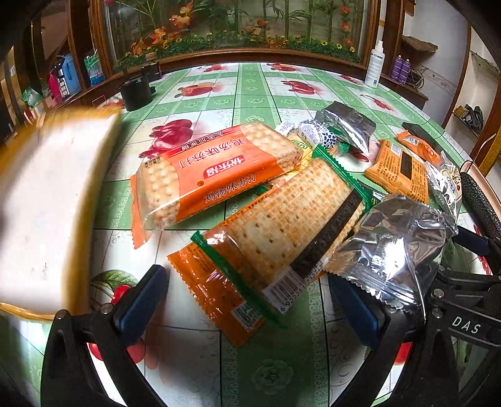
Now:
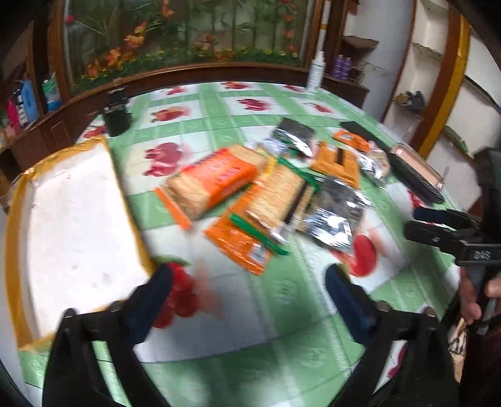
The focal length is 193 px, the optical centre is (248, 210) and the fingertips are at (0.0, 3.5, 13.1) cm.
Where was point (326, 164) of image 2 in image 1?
[387, 172]
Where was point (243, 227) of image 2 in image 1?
[220, 267]
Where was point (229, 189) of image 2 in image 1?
[222, 191]
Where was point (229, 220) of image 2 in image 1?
[201, 248]
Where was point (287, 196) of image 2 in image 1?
[316, 216]
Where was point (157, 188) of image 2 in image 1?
[134, 176]
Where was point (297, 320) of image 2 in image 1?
out of view
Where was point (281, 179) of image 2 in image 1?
[314, 184]
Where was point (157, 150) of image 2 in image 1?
[165, 128]
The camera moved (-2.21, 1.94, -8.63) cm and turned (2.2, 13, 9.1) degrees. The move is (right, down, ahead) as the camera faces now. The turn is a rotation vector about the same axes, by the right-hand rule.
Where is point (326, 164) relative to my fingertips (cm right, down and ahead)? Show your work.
In image 1: (387, 172)
Lens distortion: too large to triangulate
Depth by eye: about 25.9 cm
Right of the camera: about 11.2 cm
Down from the camera: about -6.7 cm
From the fingertips = (right, down, depth) - fingertips = (11.2, -6.7, 25.9) - (0.0, 3.5, 13.1) = (11.2, -10.2, 12.8) cm
Between the fingers? no
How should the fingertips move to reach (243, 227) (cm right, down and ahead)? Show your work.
In image 1: (220, 267)
Lens distortion: small
Without the rotation = (220, 267) rotated by (-2.2, -13, -9.1) degrees = (183, 286)
Disparity in x = 183 - 243 = -60 px
Pixels from centre = 183 - 248 = -65 px
Depth = (focal length * move right - pixels from centre * move ahead) / disparity = (193 * (-2.21) - (-65) * (-8.63)) / (-60) = (-426.53 - 560.95) / (-60) = -987.48 / (-60) = 16.5 cm
Right of the camera = (x - centre x) * depth / focal length = (243 - 248) * 16.5 / 193 = -0.4 cm
Down from the camera = (y - centre y) * depth / focal length = (227 - 210) * 16.5 / 193 = 1.5 cm
From the fingertips = (right, down, depth) - fingertips = (-0.4, 1.5, 16.5) - (0.0, 3.5, 13.1) = (-0.4, -2.0, 3.4) cm
Between the fingers? no
